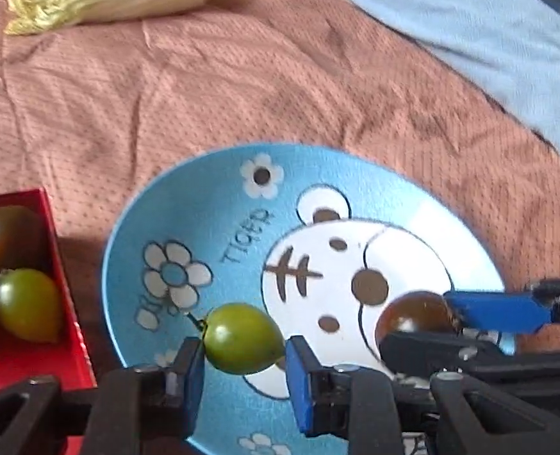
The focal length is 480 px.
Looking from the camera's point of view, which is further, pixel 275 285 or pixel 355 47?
pixel 355 47

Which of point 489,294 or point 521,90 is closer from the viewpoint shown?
point 489,294

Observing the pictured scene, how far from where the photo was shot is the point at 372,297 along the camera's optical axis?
252 mm

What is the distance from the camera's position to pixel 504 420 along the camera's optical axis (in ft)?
0.261

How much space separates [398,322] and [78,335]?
13.0 centimetres

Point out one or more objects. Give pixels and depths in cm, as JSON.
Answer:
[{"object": "salmon bedspread", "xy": [106, 95], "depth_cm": 32.7}, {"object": "blue tiger plate", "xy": [183, 223], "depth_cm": 25.1}, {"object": "green tomato", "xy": [242, 339], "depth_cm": 14.8}]

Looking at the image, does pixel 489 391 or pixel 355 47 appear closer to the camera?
pixel 489 391

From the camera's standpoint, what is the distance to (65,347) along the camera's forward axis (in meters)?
0.187

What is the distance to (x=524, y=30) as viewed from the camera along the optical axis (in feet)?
1.372

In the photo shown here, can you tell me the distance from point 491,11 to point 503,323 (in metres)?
0.376

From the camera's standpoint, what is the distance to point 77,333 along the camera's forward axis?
163mm

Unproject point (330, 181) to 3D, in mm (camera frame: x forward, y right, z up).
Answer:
(294, 31, 29)

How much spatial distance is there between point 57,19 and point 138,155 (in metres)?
0.212

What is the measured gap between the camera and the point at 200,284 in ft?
0.776

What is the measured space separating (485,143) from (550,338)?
20.0 cm

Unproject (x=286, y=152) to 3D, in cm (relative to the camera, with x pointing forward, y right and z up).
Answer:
(28.8, 0.4, 4.6)

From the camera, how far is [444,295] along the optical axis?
0.705 feet

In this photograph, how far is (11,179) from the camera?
0.254 m
